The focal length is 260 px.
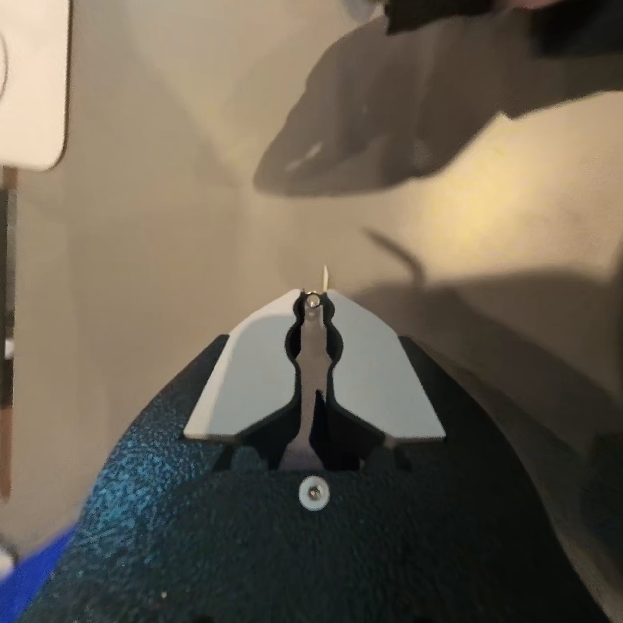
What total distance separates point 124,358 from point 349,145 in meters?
0.273

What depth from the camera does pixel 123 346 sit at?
0.253 m

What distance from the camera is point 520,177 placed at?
0.158 metres

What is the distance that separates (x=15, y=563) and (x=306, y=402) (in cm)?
46.5

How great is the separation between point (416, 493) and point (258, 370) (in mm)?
51

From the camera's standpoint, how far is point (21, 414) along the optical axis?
304mm

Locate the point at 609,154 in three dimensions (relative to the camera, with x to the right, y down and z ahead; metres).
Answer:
(0.166, -0.088, 0.146)

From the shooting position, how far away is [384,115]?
174 millimetres

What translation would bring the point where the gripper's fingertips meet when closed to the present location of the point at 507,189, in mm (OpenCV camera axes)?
(120, -66, 16)

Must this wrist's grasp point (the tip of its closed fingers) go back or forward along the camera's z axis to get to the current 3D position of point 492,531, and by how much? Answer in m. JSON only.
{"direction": "back", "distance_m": 0.099}

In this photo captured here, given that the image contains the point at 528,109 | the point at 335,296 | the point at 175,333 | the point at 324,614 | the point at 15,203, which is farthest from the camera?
the point at 15,203

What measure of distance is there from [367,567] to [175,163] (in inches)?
10.63

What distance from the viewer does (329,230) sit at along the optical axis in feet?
0.627

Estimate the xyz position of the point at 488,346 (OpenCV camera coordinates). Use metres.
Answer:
(0.116, 0.023, 0.172)

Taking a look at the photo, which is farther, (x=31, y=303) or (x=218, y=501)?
(x=31, y=303)

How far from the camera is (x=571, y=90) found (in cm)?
14.7

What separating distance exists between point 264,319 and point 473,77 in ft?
0.637

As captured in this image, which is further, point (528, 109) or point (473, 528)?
point (528, 109)

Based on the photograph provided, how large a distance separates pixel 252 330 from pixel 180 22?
26.6 centimetres

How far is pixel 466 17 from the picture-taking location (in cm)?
15.7

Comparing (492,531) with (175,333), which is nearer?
(492,531)

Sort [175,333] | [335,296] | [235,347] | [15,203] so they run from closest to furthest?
1. [235,347]
2. [335,296]
3. [175,333]
4. [15,203]

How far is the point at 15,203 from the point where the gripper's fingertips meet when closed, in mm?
348

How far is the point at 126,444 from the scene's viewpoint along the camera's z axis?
61mm

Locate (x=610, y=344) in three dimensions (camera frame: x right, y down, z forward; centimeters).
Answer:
(17.7, 1.9, 15.4)

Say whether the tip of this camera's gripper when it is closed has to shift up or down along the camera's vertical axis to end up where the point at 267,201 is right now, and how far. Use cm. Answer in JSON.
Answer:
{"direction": "up", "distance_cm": 7.5}

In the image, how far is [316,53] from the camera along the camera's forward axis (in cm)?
18.0
